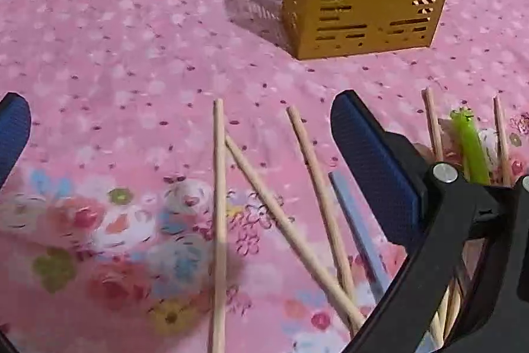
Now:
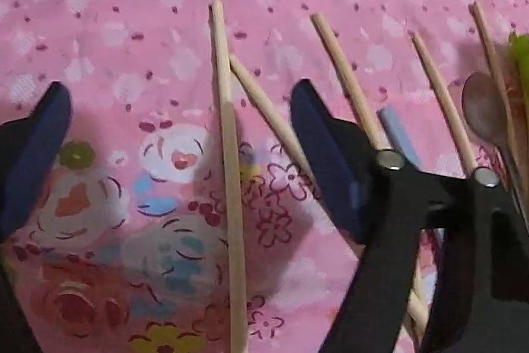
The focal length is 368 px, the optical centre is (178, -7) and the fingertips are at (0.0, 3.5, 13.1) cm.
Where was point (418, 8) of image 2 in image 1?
[374, 97]
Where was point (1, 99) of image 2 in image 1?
[69, 161]
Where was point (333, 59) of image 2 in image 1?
[299, 138]
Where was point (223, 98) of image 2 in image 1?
[219, 163]
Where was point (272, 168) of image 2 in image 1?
[249, 208]
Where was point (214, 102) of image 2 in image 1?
[213, 166]
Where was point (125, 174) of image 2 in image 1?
[153, 208]
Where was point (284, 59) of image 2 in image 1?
[264, 138]
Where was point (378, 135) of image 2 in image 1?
[325, 190]
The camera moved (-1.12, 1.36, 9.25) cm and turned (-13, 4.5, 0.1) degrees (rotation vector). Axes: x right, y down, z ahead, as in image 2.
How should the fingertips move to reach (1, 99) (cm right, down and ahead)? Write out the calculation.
Match in image 1: (69, 161)
Lens distortion: too large to triangulate
Depth: about 16.1 cm
Right of the camera: about -8.7 cm
Down from the camera: about 5.2 cm
Offset = (right, down, depth) - fingertips = (-8.7, 5.2, 16.1) - (0.0, 3.5, 13.1) = (-8.7, 1.7, 3.0) cm
Between the fingers? no
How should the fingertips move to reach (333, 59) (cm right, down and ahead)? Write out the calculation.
Match in image 1: (299, 138)
Lens distortion: large, but it mostly cancels out here
Corrected for the turn = (299, 138) rotated by (13, -4.5, -0.1) degrees = (262, 46)
Shift in x = 262 - 333 = -71 px
Pixels from centre = 262 - 178 = 84 px
Depth = (focal length * move right - pixels from centre * move ahead) / shift = (368 * (-1.12) - 84 * 9.25) / (-71) = (-412.16 - 777) / (-71) = -1189.16 / (-71) = 16.7 cm
Right of the camera: about 7.7 cm
Down from the camera: about 3.3 cm
Offset = (right, down, depth) - fingertips = (7.7, 3.3, 16.7) - (0.0, 3.5, 13.1) = (7.7, -0.2, 3.6) cm
Between the fingers? no
